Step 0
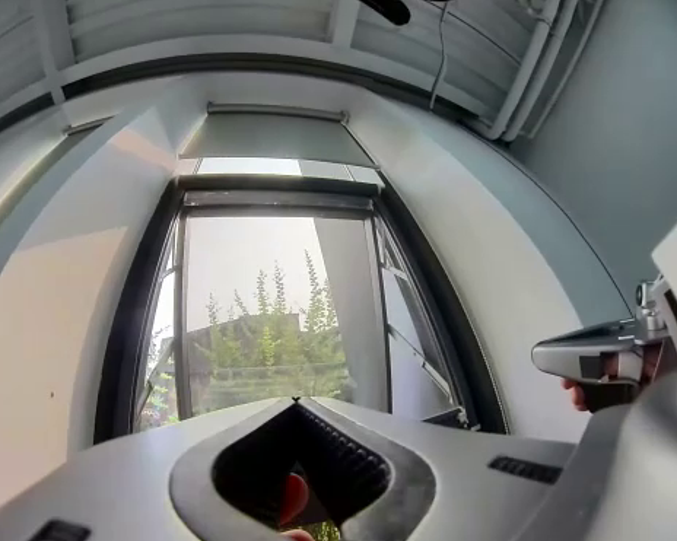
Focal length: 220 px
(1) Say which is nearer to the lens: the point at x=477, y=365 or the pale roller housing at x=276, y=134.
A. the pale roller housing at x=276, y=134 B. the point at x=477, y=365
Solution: B
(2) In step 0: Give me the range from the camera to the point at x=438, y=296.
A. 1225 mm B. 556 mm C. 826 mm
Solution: B
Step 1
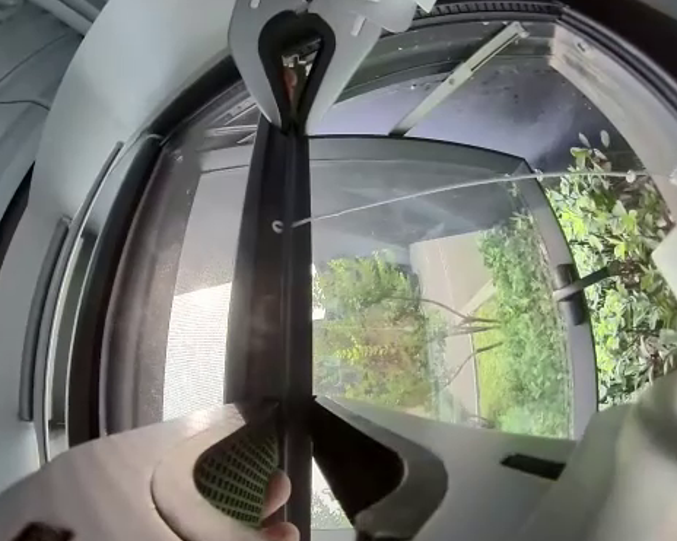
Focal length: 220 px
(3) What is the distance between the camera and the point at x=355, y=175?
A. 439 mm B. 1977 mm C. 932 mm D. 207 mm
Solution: A
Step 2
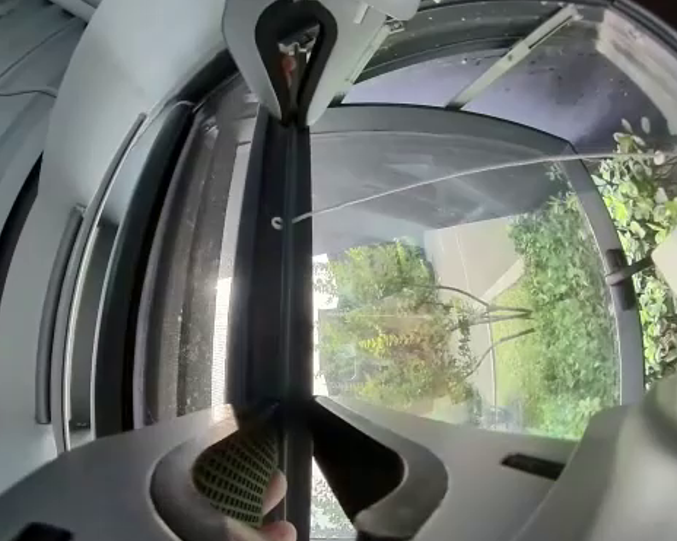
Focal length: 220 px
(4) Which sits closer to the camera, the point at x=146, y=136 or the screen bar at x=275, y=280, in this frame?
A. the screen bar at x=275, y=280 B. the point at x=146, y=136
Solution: A
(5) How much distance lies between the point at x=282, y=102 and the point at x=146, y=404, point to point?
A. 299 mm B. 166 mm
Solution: A
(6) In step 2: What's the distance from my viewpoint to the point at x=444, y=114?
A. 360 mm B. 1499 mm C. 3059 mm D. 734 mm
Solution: A
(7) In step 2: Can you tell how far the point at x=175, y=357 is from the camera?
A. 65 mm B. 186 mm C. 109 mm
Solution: B
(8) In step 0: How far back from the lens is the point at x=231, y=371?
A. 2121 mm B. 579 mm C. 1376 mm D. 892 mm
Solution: B
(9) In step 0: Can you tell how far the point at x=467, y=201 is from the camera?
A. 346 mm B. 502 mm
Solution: B
